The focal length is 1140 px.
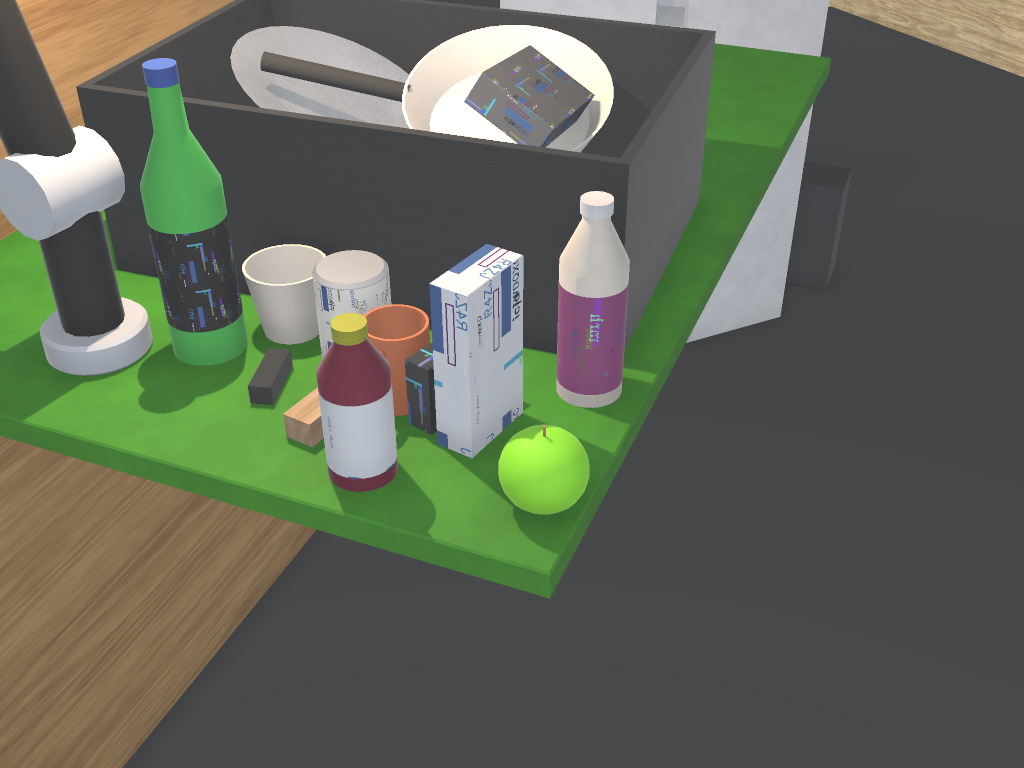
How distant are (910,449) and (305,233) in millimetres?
1790

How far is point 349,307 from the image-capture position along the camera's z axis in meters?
1.09

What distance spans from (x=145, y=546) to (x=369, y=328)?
2.949 ft

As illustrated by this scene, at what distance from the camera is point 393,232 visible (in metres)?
1.17

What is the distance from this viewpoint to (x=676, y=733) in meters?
1.94

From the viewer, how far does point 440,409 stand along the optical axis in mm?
1032

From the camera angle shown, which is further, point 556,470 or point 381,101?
point 381,101

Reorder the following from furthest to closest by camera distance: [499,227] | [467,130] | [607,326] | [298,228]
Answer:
1. [467,130]
2. [298,228]
3. [499,227]
4. [607,326]

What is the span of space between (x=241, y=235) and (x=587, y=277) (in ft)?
1.39

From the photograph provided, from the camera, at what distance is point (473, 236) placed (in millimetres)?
1139

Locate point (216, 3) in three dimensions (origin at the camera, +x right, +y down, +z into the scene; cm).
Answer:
(-43.4, -55.8, 167.9)

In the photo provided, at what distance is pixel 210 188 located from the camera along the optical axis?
1075 mm

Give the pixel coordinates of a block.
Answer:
[270, 376]

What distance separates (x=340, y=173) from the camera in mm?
1151

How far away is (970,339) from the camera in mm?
2948

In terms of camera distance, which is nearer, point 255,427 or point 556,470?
point 556,470

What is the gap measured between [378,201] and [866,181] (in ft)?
9.56

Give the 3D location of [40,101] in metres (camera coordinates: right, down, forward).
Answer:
(-0.426, -0.255, 1.033)
